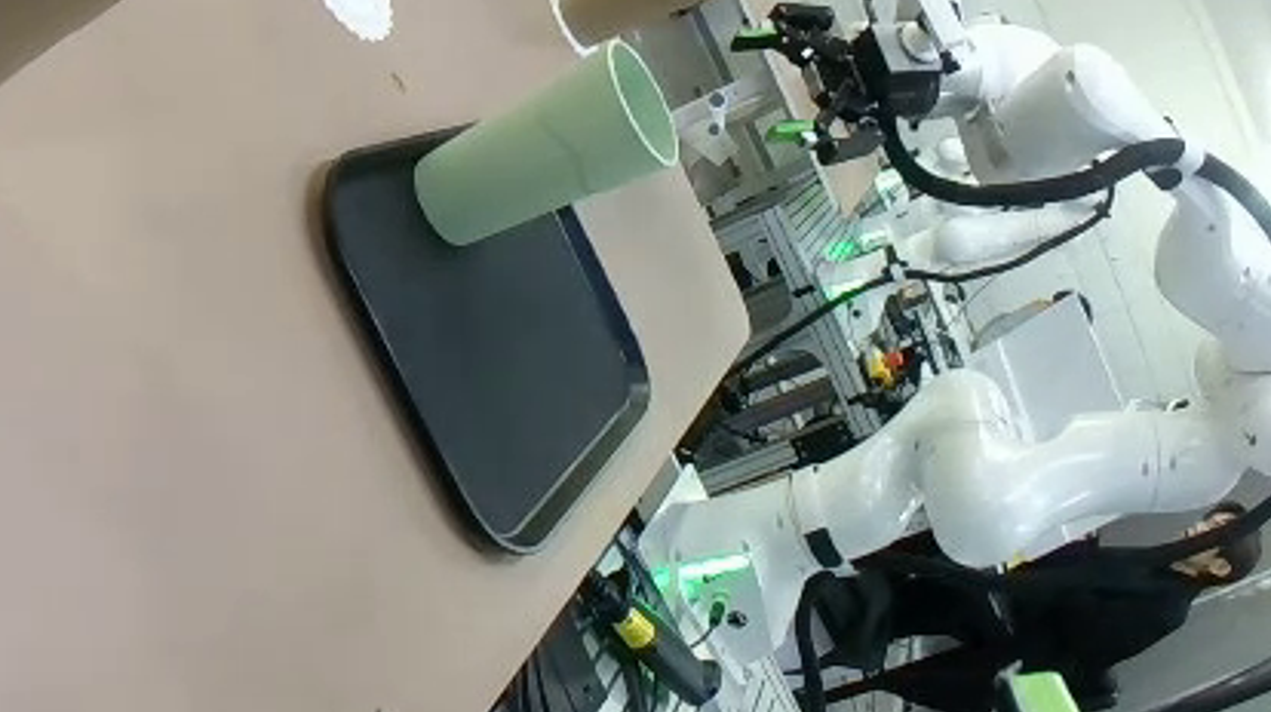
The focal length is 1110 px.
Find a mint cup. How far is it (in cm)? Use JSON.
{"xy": [597, 130], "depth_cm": 64.6}
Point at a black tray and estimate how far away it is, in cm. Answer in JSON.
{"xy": [508, 351], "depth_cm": 73.8}
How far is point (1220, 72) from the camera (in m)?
4.82
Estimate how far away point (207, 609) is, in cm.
42.1
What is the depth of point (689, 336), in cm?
109.2
